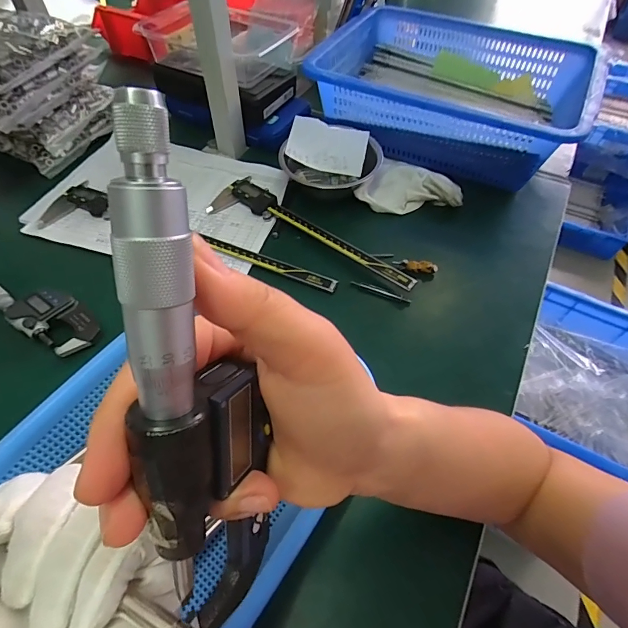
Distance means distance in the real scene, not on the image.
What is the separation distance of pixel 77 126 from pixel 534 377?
79.5 centimetres

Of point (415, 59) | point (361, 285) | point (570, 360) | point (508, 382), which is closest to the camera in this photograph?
point (508, 382)

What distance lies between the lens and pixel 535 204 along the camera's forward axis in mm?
508

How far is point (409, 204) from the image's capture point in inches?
19.96

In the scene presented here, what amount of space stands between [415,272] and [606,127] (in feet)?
3.86

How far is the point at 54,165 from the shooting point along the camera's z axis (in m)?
0.54

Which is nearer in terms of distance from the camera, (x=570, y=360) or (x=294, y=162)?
(x=294, y=162)

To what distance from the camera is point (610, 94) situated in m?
1.34

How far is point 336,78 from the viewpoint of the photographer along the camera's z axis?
1.611 ft

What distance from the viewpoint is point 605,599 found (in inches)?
8.16

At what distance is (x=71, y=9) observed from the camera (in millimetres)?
720

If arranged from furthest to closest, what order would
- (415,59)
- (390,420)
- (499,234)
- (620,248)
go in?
(620,248) > (415,59) > (499,234) > (390,420)

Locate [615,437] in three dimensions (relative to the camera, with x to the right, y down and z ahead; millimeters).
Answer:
(464, 191, 624)

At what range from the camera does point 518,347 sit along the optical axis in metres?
0.40

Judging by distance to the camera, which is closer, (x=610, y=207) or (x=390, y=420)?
(x=390, y=420)

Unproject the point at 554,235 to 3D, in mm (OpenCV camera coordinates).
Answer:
(284, -93, 479)

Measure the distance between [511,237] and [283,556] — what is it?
0.43m

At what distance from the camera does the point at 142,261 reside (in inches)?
3.57

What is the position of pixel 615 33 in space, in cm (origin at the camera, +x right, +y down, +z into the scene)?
(135.8, -126.4, 184.6)

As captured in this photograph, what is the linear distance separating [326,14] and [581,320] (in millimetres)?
670

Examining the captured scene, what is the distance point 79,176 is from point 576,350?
807 mm

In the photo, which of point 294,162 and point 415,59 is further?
point 415,59

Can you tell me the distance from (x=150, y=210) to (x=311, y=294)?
0.37m
